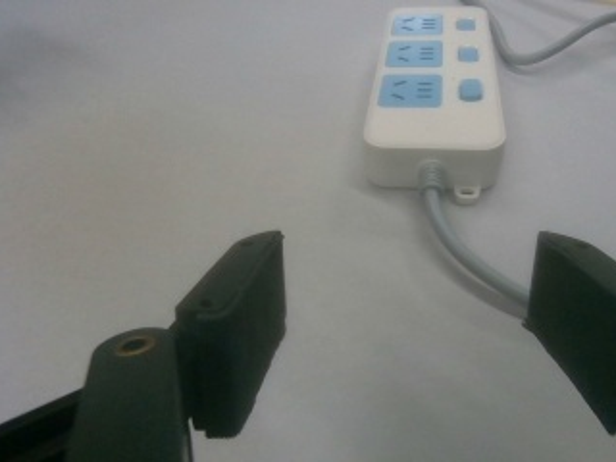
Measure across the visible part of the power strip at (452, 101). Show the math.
Real size ≈ 7.1 cm
Opposite edges: (374, 86), (501, 111)
Apparent size = sqrt((501 - 374)^2 + (111 - 86)^2) = 129 px
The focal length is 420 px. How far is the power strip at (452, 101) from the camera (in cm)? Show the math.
Distance from the camera = focal length * real size / apparent size = 420 * 7.1 / 129 = 23.1 cm
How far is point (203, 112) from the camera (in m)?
0.28
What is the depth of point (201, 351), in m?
0.07
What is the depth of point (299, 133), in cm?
26.3
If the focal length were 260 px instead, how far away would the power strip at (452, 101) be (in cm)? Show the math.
Distance from the camera = focal length * real size / apparent size = 260 * 7.1 / 129 = 14.3 cm
